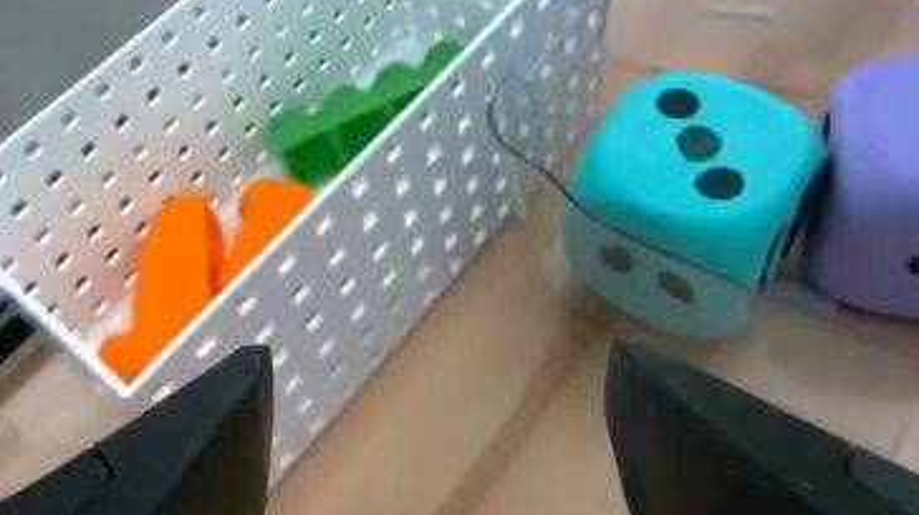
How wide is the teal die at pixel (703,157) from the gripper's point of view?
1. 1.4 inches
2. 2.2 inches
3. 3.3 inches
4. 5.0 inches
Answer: 3.
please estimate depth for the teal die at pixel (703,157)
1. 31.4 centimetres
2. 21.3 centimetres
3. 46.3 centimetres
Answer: 1.
